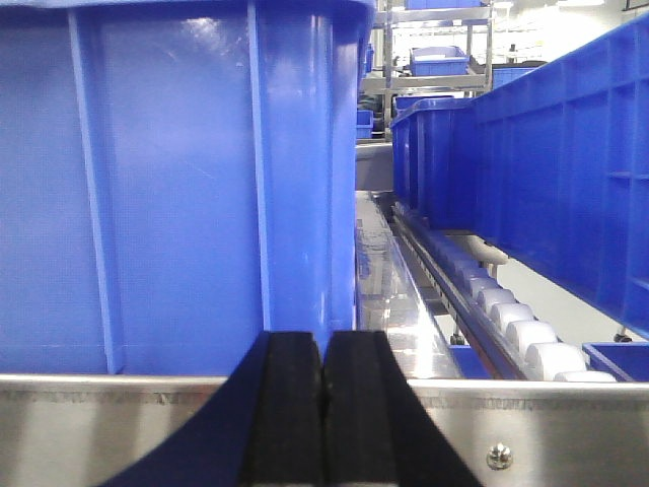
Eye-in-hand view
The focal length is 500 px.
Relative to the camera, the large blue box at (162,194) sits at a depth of 201 mm.
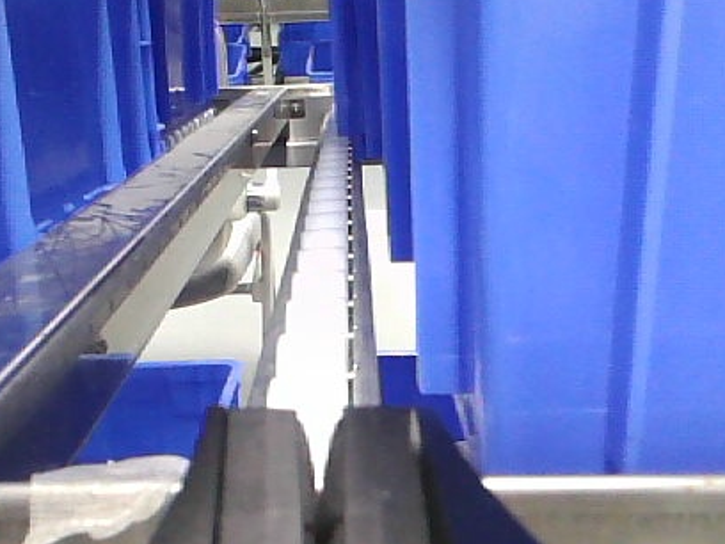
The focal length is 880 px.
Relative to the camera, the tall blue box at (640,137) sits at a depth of 168 mm.
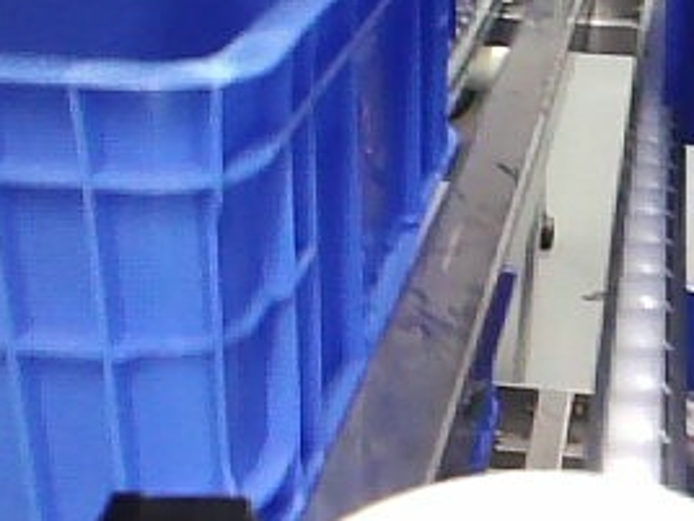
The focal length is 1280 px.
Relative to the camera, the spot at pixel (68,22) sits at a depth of 750 mm.
